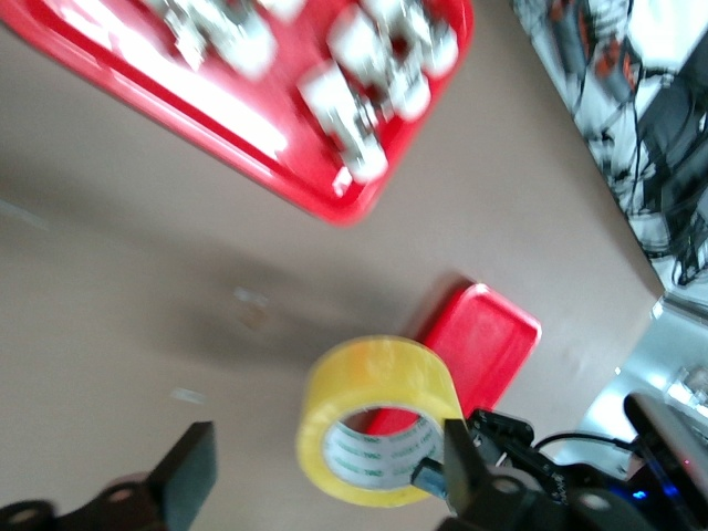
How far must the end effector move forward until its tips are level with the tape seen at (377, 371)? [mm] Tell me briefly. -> 138 millimetres forward.
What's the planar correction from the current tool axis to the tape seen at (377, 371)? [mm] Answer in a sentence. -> You'd move 24 millimetres right and 21 millimetres down.
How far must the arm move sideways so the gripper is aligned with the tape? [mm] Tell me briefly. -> Close to 24 millimetres right.
